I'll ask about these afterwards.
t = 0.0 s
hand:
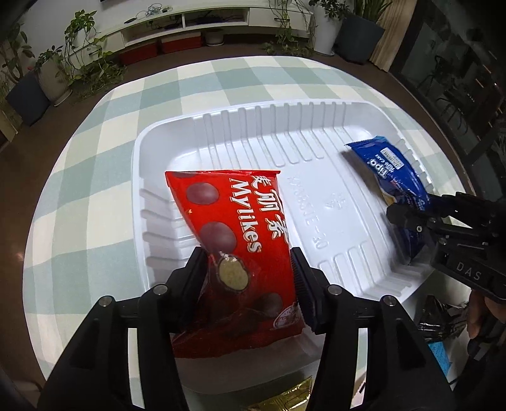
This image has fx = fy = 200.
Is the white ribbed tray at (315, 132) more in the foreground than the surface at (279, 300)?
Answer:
nope
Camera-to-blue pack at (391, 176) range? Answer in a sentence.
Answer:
From the viewpoint of this photo, the blue pack at (391, 176) is 15.0 cm away.
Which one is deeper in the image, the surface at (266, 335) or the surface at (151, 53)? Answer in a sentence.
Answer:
Between the surface at (151, 53) and the surface at (266, 335), the more distant from the lens is the surface at (151, 53).
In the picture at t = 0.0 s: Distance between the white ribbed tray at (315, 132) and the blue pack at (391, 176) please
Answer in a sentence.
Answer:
The white ribbed tray at (315, 132) and the blue pack at (391, 176) are 10.3 cm apart.
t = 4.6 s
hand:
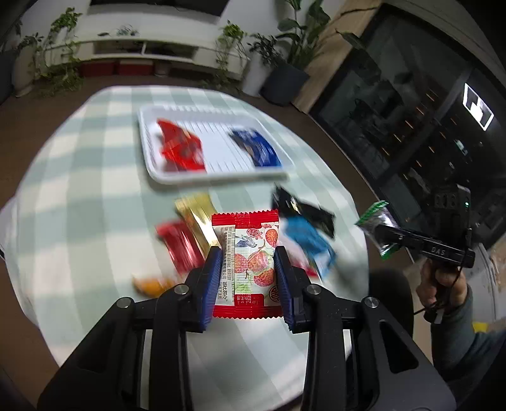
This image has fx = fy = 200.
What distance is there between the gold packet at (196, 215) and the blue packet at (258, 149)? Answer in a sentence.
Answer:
Taking depth into account, the gold packet at (196, 215) and the blue packet at (258, 149) are 21.6 cm apart.
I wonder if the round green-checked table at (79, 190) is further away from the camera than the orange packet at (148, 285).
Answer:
yep
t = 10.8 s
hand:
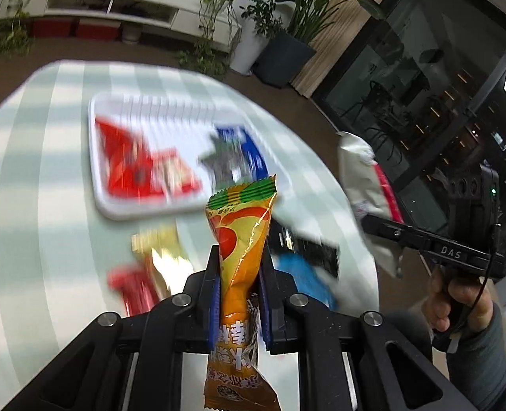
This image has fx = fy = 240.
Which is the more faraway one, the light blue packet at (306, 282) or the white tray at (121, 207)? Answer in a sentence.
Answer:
Of the pair the light blue packet at (306, 282) and the white tray at (121, 207), the one farther out is the light blue packet.
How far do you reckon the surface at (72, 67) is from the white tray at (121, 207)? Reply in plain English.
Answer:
Straight-line distance, the surface at (72, 67) to the white tray at (121, 207): 38.5 cm.
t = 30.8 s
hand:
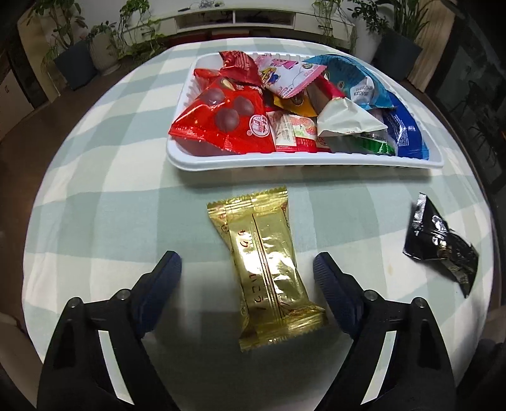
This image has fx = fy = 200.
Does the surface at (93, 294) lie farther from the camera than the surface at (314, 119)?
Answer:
nope
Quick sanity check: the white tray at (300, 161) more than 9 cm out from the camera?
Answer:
yep
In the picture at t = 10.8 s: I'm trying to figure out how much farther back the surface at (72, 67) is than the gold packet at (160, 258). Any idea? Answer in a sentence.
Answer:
Depth-wise, the surface at (72, 67) exceeds the gold packet at (160, 258) by 10.3 cm.
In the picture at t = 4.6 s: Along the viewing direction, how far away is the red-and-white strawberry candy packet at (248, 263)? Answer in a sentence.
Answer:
From the lens, the red-and-white strawberry candy packet at (248, 263) is about 11.6 cm away.
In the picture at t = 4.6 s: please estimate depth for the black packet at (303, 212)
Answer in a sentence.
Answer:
The black packet at (303, 212) appears at a camera distance of 34.8 cm.
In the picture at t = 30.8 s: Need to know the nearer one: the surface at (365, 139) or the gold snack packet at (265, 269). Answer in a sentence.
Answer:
In the depth comparison of the surface at (365, 139) and the gold snack packet at (265, 269), the closer one is the gold snack packet at (265, 269).
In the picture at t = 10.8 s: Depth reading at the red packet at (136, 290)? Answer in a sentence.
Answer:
Along the camera's viewing axis, the red packet at (136, 290) is 20.3 cm out.
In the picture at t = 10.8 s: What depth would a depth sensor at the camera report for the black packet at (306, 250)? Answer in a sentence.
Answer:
The black packet at (306, 250) lies at roughly 34.3 cm from the camera.
